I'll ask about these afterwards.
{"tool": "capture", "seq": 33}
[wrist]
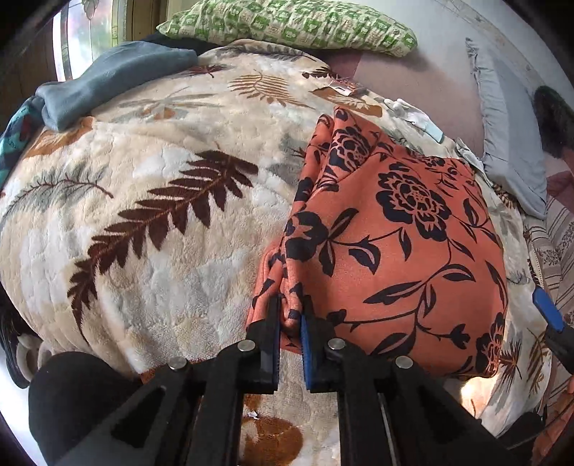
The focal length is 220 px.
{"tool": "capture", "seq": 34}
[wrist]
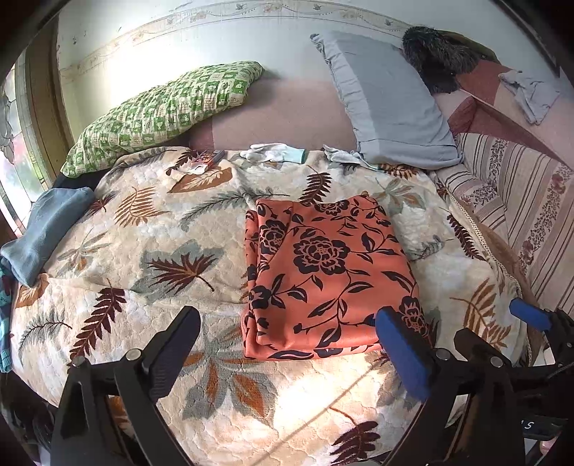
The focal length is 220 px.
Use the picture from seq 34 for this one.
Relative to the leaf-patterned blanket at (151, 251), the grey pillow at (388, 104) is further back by 13.1 cm.
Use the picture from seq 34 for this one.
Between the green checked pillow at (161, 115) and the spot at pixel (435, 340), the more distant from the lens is the green checked pillow at (161, 115).
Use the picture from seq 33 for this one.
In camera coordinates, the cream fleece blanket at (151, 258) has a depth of 13.0 cm.
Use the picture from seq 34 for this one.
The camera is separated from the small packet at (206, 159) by 54.5 cm.
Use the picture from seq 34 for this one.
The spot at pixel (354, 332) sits 22.3 cm from the camera.
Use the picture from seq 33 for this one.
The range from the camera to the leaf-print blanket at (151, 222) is 14.1 cm.
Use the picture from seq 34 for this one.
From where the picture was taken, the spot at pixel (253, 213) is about 36.1 cm away.
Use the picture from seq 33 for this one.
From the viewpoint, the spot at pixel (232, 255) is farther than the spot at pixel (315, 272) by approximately 2.7 cm.
